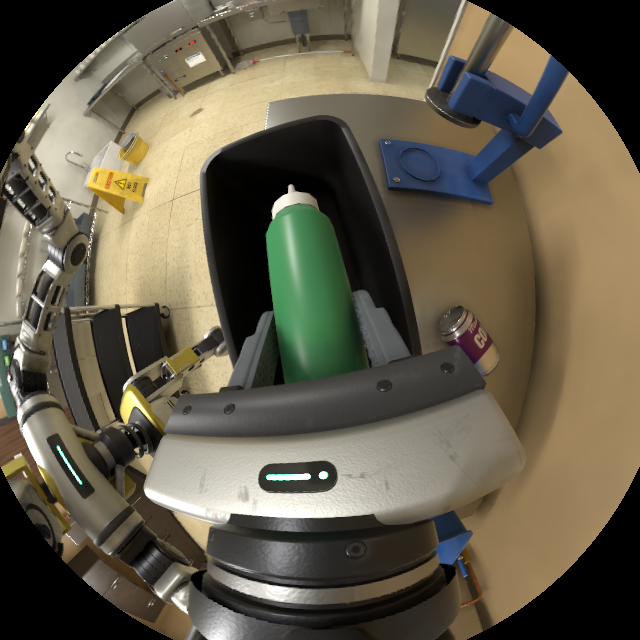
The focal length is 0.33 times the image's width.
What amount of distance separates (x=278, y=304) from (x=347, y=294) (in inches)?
1.72

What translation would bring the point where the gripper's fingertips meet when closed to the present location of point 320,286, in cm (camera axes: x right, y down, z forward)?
(0.3, -1.4, -3.0)

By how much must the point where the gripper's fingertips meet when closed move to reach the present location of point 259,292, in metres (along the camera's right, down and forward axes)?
(-0.076, -0.031, 0.113)

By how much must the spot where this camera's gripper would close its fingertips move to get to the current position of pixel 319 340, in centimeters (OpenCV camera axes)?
(0.3, 1.6, -3.9)

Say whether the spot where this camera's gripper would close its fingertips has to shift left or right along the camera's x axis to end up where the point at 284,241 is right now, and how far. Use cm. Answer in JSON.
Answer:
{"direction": "left", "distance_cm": 2.1}

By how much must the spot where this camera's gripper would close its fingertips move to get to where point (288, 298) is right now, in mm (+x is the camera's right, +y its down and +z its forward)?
(-16, -8, -28)

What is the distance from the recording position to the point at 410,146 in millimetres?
279

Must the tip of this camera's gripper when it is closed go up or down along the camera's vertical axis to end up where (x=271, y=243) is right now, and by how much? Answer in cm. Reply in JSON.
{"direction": "up", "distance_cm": 5.0}

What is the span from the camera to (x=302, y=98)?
0.297 meters

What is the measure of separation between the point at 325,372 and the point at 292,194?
5.51 inches

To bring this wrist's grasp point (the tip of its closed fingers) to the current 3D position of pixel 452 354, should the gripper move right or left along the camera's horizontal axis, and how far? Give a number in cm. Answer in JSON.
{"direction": "right", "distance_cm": 4.6}

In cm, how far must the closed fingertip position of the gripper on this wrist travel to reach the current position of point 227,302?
9.3

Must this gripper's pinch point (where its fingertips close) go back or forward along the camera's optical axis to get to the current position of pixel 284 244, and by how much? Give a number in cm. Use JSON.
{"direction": "back", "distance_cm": 1.9}

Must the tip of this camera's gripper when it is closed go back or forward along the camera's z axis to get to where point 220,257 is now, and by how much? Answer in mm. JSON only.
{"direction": "forward", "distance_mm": 36}

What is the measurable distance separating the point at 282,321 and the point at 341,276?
47 mm

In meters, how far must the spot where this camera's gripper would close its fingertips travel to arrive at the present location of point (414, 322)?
0.085

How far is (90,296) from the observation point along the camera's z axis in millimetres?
1438

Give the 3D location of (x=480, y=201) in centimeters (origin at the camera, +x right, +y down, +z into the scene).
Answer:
(31.1, -22.9, 28.2)

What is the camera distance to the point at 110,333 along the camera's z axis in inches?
33.21

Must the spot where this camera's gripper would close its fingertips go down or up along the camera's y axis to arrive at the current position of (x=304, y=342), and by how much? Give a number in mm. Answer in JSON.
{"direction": "down", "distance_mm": 17}
